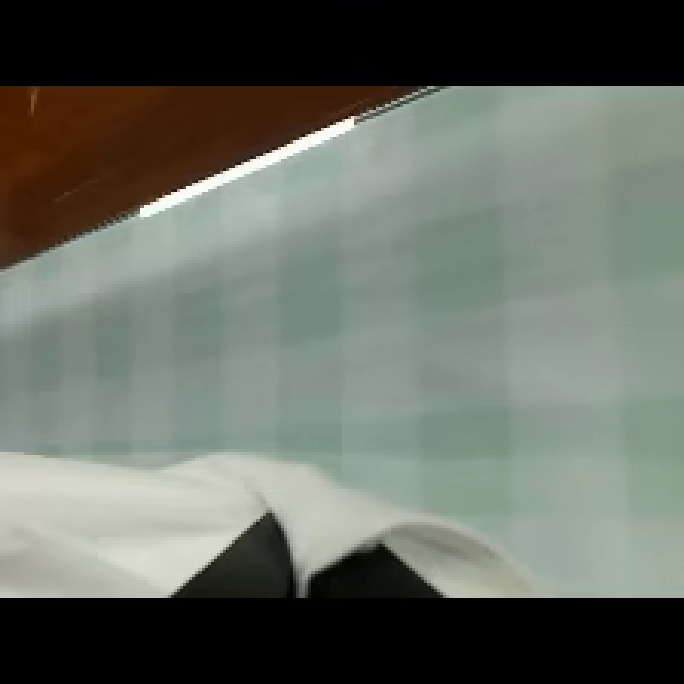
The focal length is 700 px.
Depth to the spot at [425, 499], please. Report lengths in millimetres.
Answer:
282 millimetres, roughly.
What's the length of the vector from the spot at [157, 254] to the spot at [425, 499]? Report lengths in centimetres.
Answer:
About 22.2 centimetres, straight-line.
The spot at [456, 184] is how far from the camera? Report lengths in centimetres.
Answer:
It's roughly 28.7 centimetres from the lens.
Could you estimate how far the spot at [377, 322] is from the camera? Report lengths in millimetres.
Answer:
Depth: 307 millimetres.
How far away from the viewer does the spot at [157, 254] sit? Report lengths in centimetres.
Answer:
Somewhere near 41.0 centimetres.
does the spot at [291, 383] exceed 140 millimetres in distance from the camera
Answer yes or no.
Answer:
yes
